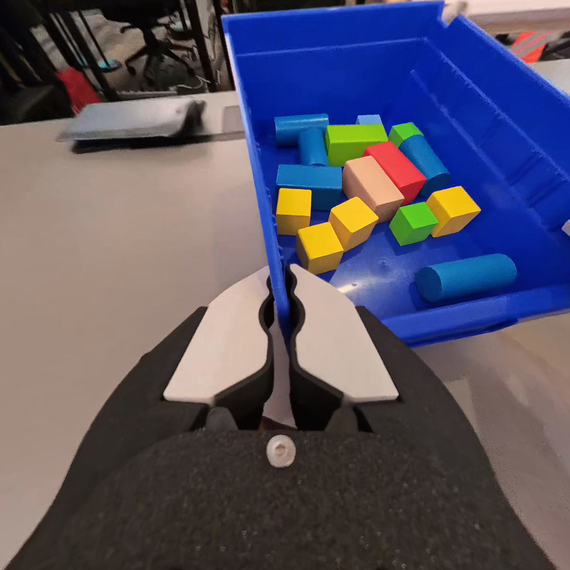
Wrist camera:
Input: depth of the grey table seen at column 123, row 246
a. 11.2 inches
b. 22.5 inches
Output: a.
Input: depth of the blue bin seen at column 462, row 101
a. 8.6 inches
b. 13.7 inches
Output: a.
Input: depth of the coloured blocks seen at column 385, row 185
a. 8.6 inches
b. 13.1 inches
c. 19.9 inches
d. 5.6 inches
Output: a.
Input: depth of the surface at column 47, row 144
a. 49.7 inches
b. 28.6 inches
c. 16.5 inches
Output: c.
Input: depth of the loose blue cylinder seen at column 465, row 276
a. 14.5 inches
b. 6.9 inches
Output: b.
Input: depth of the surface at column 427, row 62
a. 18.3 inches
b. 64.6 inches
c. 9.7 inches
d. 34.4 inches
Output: c.
